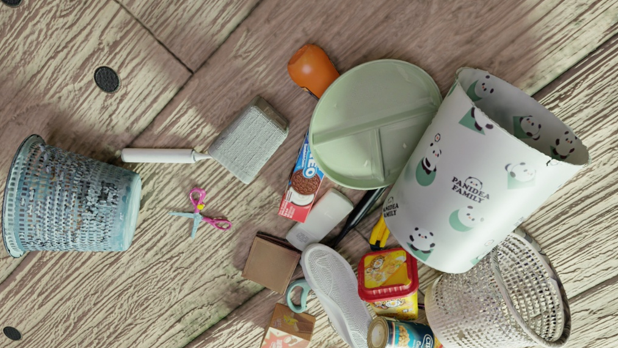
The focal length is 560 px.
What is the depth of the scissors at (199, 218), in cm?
111.4
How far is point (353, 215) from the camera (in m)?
1.047
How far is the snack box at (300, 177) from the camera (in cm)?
99.5
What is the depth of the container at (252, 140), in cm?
95.8
